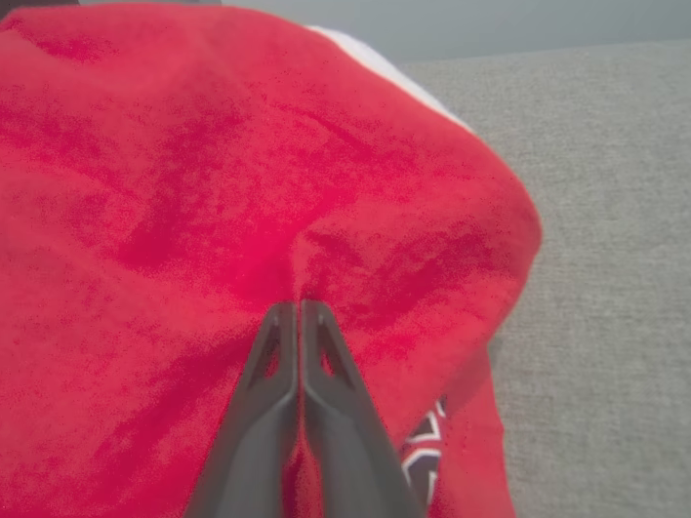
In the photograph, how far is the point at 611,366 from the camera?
0.128m

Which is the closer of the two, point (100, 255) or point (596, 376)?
point (100, 255)

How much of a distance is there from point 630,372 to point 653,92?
0.445 feet

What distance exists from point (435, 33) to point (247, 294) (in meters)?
0.537

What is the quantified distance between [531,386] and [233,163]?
0.096 meters

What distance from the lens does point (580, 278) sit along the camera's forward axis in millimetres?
147

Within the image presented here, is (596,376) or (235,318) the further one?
(596,376)

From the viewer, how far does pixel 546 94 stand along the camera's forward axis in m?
0.217

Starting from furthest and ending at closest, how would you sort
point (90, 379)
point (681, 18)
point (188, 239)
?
point (681, 18)
point (188, 239)
point (90, 379)

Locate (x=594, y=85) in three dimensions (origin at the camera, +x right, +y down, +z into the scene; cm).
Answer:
(10.7, -7.5, 21.6)

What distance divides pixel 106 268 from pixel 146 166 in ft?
0.084

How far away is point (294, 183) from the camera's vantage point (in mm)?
116

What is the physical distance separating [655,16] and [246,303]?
0.582 m

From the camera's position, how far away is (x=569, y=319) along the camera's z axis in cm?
13.9

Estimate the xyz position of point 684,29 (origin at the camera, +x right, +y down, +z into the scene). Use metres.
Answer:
(0.346, -0.235, 0.513)

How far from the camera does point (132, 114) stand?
11.0cm

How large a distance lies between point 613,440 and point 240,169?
0.111 metres

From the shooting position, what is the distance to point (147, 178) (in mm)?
110

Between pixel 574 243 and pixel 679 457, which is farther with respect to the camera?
pixel 574 243

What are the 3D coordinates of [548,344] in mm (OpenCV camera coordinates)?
(55, 24, 135)

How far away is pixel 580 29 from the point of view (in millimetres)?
531

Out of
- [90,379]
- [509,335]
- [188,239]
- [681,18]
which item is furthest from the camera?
[681,18]

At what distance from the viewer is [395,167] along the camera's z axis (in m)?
0.118
